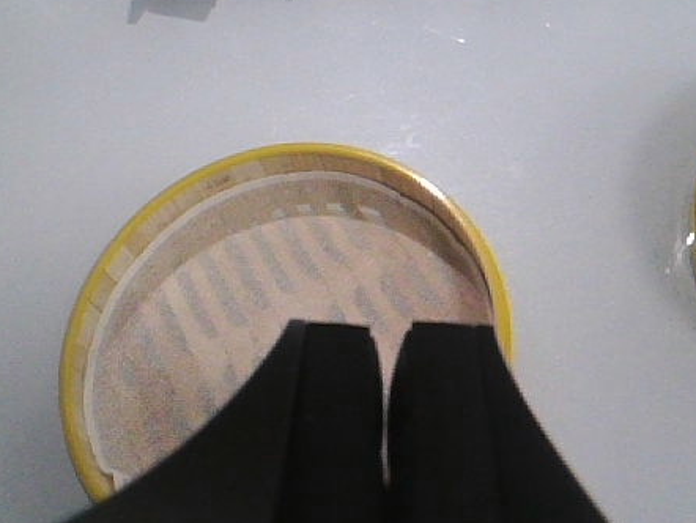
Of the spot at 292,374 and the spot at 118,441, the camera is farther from the spot at 118,441.
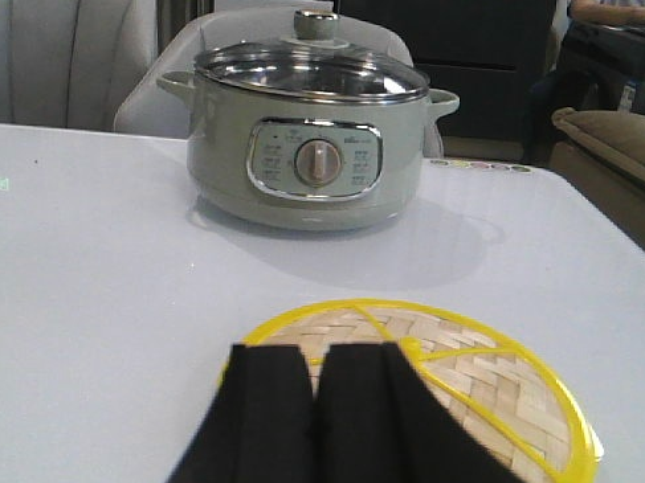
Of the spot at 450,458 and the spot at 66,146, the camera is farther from the spot at 66,146.
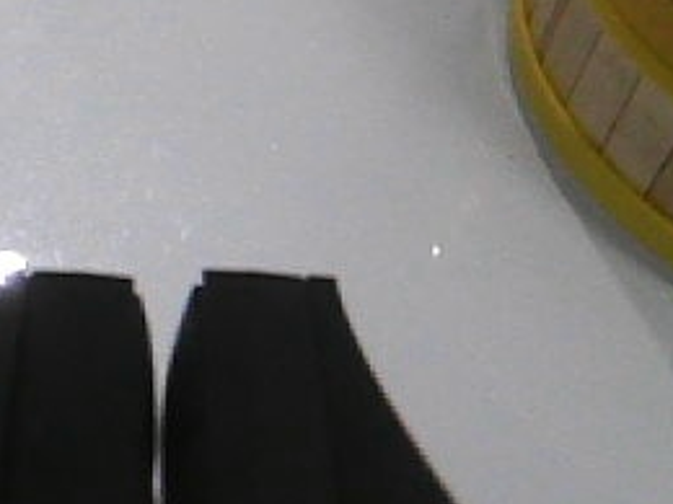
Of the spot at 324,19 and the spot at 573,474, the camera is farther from the spot at 324,19.
